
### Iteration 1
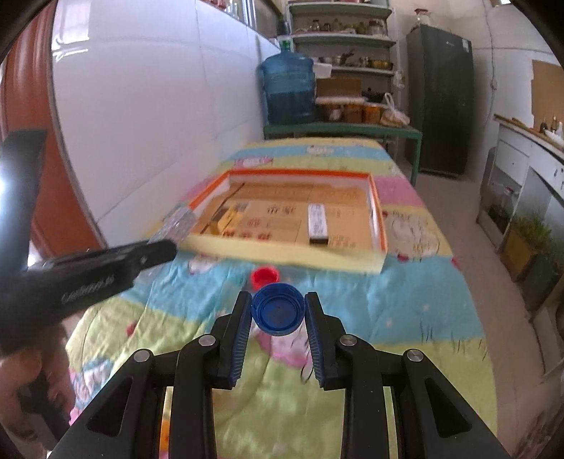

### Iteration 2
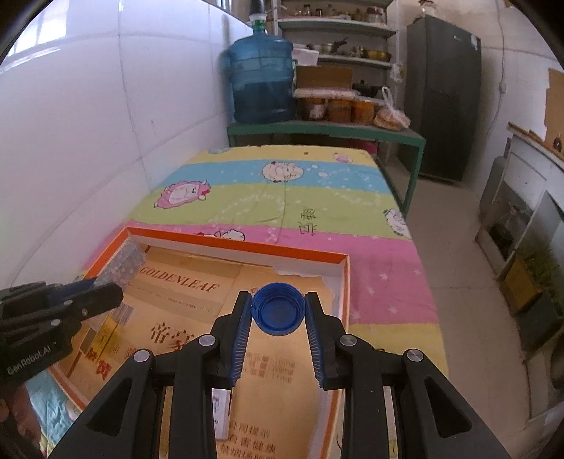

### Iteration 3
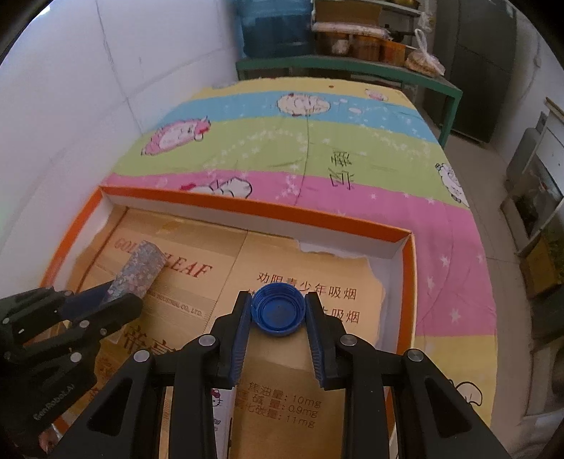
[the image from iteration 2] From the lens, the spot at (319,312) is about 10.0 cm away.
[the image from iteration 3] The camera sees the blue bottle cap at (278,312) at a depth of 12.2 cm.
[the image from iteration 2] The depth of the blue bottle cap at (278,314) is 11.9 cm.
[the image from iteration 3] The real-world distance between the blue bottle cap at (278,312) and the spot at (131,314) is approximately 9.8 cm.
